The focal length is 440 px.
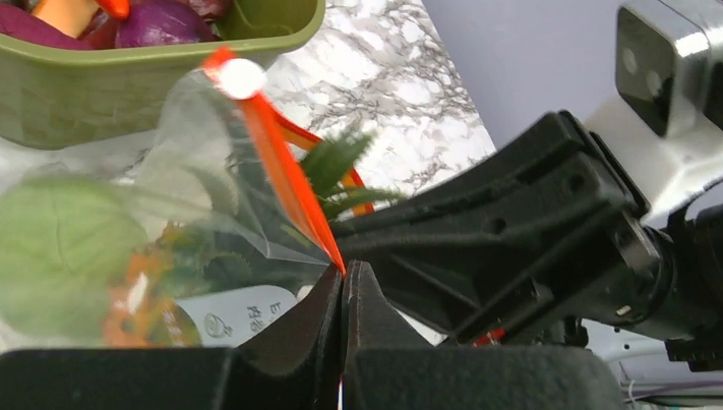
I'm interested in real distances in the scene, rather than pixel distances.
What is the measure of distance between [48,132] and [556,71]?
27.14 inches

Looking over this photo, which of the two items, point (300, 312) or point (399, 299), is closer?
point (300, 312)

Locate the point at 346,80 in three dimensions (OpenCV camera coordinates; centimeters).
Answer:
(-2.1, -17.0, 61.0)

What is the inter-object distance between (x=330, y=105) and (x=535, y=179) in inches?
16.89

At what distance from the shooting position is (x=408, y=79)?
0.691m

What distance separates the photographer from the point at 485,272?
0.192 metres

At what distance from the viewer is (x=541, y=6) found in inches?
27.46

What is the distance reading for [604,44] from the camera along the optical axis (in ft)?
2.142

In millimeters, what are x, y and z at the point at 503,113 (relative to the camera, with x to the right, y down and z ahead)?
(258, -165, 794)

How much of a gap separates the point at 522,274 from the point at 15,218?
1.174 ft

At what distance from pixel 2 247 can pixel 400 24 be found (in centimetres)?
61.4

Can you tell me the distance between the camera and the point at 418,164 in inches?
25.27

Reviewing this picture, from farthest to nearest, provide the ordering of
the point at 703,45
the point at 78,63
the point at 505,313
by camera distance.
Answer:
the point at 78,63 → the point at 505,313 → the point at 703,45

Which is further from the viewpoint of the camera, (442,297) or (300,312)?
(442,297)

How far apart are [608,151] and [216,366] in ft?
0.612

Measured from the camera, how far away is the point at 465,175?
195 millimetres

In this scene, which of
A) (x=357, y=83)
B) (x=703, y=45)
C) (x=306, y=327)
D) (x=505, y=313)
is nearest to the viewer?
(x=306, y=327)

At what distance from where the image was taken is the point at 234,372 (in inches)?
1.34

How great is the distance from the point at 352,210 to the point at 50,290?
253 mm

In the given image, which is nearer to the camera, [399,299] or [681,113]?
[681,113]

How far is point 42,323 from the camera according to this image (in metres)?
0.316

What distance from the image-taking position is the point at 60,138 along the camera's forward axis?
353 millimetres

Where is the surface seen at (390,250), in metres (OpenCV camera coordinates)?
(0.013, 0.019, 0.186)
